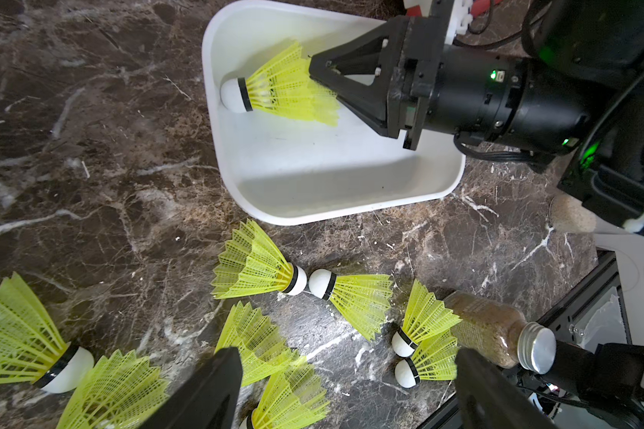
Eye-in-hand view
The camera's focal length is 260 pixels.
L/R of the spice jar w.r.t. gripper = right
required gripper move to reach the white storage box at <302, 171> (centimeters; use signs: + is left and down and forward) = 4.5, -0.3, 19.7
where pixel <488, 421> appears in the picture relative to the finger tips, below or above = below
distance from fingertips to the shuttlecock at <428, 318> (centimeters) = 21.4
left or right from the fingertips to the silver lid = right
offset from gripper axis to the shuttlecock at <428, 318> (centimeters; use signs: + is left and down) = -9.0, 13.5
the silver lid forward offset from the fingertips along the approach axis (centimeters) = 10.3
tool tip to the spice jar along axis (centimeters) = 12.9
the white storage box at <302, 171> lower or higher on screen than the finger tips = higher
